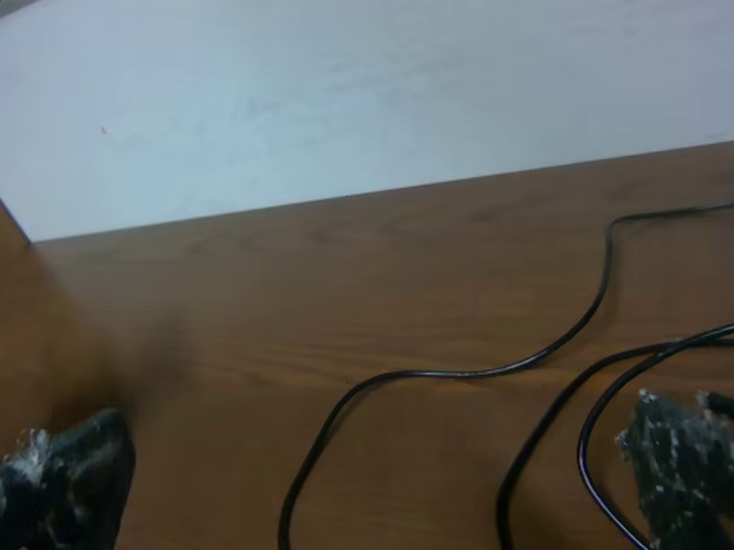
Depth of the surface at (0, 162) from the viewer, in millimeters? about 858 mm
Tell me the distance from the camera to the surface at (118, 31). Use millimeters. about 638 mm
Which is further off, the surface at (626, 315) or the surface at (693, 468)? the surface at (626, 315)
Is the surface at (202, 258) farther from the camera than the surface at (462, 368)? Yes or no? yes
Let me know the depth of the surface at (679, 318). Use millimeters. about 325 mm
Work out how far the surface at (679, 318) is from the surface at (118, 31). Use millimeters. about 706 mm
